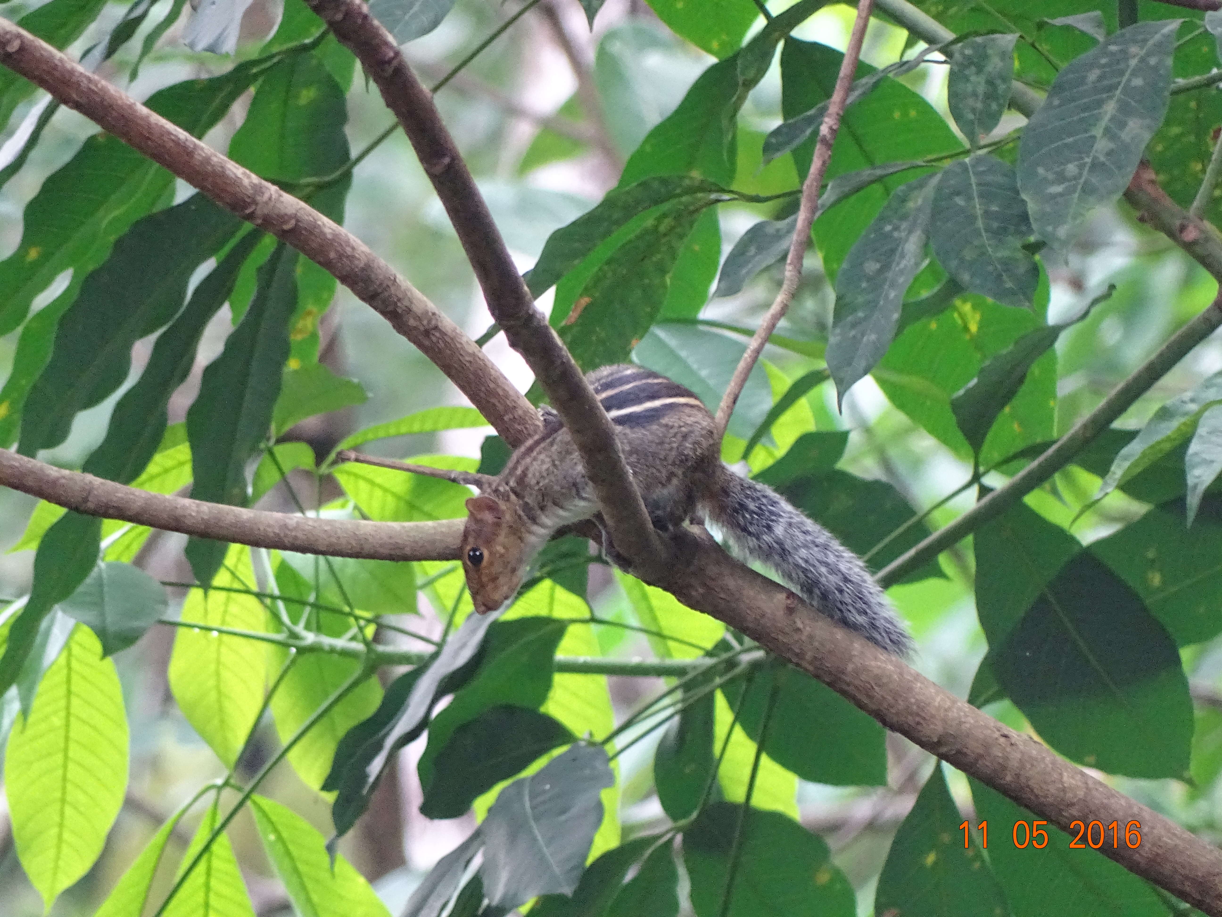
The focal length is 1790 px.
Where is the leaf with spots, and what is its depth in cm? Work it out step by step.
Position in the image: (876, 284)
Opposite edges: (837, 396), (925, 176)
Apparent size = √((925 − 837)² + (396 − 176)²) = 237 px
Physical size ≈ 10.1 cm
Depth = focal length × physical size ÷ apparent size = 1790 × 10.1 ÷ 237 = 76.3 cm
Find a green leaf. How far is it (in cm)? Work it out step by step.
Position in the image: (241, 400)
Opposite edges: (197, 578), (282, 243)
Apparent size = √((282 − 197)² + (578 − 243)²) = 346 px
Physical size ≈ 17.4 cm
Depth = focal length × physical size ÷ apparent size = 1790 × 17.4 ÷ 346 = 90.0 cm
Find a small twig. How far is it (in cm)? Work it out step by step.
Position in the image: (418, 468)
Opposite edges: (335, 454), (495, 479)
Apparent size = √((495 − 335)² + (479 − 454)²) = 162 px
Physical size ≈ 7.3 cm
Depth = focal length × physical size ÷ apparent size = 1790 × 7.3 ÷ 162 = 80.7 cm
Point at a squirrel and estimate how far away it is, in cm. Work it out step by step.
Position in the image: (670, 500)
Opposite edges: (505, 467), (893, 610)
Apparent size = √((893 − 505)² + (610 − 467)²) = 414 px
Physical size ≈ 21.0 cm
Depth = focal length × physical size ÷ apparent size = 1790 × 21.0 ÷ 414 = 90.8 cm
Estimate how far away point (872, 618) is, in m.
0.858
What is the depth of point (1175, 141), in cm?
90.4
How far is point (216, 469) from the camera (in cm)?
90.2
